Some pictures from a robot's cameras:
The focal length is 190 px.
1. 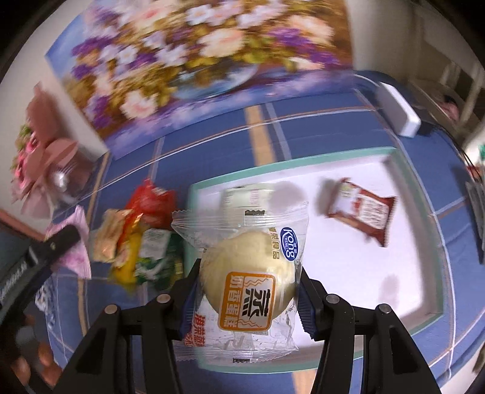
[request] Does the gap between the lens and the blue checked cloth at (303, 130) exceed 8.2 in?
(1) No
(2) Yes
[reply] 2
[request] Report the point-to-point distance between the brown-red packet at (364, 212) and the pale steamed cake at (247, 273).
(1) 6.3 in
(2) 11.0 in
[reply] 1
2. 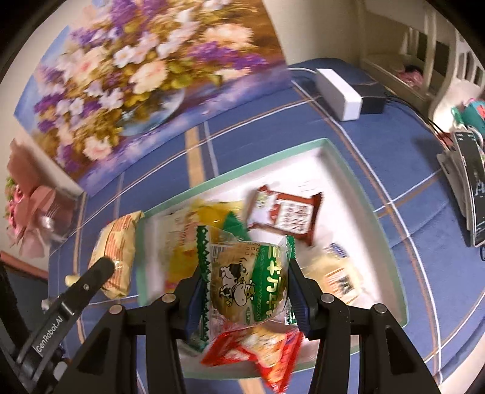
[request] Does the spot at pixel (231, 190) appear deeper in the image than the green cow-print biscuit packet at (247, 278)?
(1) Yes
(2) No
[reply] 1
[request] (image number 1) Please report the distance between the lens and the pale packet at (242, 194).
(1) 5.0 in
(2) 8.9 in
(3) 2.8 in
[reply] 2
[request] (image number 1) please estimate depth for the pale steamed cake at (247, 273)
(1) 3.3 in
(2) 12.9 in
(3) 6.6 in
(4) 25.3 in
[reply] 1
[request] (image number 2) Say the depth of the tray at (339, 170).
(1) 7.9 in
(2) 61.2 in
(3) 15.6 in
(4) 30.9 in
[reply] 1
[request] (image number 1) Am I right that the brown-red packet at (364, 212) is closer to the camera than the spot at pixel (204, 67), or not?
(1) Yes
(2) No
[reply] 1
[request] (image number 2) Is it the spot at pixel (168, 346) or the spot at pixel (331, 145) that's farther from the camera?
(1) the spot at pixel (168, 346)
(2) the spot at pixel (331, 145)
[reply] 2
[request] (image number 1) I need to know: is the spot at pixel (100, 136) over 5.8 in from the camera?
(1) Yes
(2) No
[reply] 1
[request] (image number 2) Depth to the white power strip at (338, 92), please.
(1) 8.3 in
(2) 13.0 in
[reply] 1
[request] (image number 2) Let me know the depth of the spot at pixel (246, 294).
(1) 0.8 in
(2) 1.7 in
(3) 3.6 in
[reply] 3
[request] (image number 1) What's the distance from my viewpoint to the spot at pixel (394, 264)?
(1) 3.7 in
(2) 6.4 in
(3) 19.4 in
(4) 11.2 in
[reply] 2
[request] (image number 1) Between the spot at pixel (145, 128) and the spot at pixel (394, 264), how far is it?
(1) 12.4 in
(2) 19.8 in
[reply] 2
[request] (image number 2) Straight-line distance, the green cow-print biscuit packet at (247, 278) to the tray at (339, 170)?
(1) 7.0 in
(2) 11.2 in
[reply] 1
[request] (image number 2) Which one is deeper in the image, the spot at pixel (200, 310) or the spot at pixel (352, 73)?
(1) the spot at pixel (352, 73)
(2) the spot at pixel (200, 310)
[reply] 1
